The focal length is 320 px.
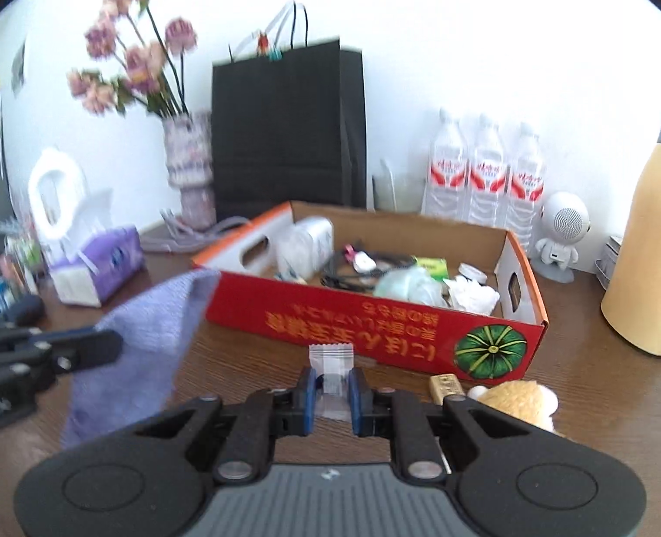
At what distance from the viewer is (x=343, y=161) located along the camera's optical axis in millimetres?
449

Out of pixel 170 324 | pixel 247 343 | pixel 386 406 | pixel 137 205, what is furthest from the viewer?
pixel 137 205

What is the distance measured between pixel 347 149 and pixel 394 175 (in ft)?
0.38

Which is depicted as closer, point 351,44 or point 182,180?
point 351,44

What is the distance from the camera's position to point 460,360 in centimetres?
24.4

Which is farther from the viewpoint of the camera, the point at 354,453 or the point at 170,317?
the point at 354,453

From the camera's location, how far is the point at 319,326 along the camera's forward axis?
0.922 feet

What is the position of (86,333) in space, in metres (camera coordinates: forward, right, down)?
(0.128, -0.124, 0.030)

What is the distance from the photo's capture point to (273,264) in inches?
18.05

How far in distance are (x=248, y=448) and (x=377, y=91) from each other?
21.92 inches

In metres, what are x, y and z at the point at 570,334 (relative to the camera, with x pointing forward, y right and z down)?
(0.298, 0.282, 0.070)

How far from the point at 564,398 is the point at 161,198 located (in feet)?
3.03

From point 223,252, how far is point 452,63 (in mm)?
450

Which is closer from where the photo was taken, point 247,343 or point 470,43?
point 247,343

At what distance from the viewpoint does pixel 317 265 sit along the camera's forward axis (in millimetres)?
417

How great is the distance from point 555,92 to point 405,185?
1.035 ft

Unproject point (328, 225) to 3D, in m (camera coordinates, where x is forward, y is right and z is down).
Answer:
(0.432, -0.002, -0.057)

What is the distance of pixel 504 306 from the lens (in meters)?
0.33

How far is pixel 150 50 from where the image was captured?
0.39 meters

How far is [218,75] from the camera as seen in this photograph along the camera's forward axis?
0.47 meters

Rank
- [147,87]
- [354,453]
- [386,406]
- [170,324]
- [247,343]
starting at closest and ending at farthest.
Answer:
[386,406] → [170,324] → [354,453] → [247,343] → [147,87]

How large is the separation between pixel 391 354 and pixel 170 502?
0.24 metres

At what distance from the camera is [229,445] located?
61mm
